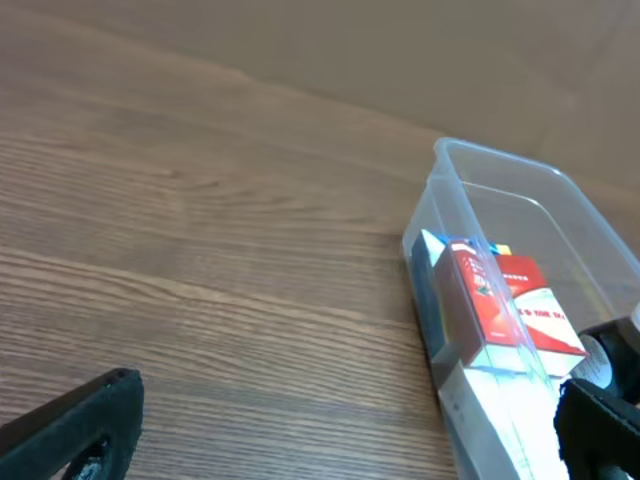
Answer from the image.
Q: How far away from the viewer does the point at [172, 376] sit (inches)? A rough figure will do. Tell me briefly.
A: Measured from the camera, the point at [172, 376] is 10 inches away.
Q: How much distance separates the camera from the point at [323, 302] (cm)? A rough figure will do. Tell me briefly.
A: From the viewpoint of this photo, the point at [323, 302] is 31 centimeters away.
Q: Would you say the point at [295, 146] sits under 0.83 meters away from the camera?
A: yes
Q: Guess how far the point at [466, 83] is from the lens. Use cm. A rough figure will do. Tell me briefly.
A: The point at [466, 83] sits 58 centimeters from the camera.
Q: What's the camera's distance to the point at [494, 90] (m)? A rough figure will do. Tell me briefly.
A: Seen from the camera, the point at [494, 90] lies at a depth of 0.58 meters.
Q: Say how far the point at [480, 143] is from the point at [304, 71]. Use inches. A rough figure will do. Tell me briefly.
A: Measured in 3D, the distance from the point at [480, 143] to the point at [304, 71] is 11 inches.
